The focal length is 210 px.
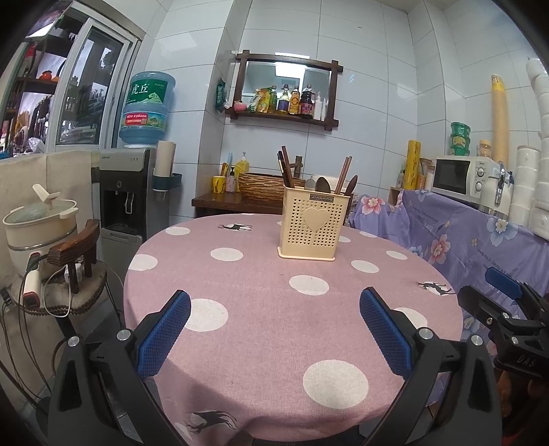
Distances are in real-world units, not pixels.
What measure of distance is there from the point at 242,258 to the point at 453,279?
0.869 metres

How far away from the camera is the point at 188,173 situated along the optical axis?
1.043 metres

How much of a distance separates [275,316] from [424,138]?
1661 millimetres

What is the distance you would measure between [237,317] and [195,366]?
0.096 m

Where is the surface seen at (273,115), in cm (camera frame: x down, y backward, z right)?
(-74.9, -123.3, -0.9)

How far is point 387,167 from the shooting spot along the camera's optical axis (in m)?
1.388

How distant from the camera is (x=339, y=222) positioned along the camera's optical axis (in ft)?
1.476

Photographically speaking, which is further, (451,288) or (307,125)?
(307,125)

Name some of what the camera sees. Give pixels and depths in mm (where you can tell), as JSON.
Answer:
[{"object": "water dispenser", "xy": [132, 192]}, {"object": "round pink polka-dot table", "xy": [261, 309], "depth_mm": 283}, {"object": "microwave", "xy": [462, 178]}, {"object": "cream perforated utensil holder", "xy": [312, 229], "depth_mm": 450}, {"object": "chair", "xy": [74, 261]}, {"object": "pot", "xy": [38, 223]}]

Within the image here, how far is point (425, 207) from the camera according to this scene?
978mm

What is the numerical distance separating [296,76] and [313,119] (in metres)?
0.401

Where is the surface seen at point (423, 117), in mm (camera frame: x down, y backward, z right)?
(-876, -1164, 1157)

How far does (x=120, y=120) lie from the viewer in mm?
814

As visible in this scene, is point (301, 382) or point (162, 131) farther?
point (162, 131)

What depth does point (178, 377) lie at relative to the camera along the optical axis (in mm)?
156

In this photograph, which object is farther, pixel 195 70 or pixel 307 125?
pixel 307 125

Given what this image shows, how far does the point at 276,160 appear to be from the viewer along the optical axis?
55.19 inches

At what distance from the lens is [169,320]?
0.271 feet
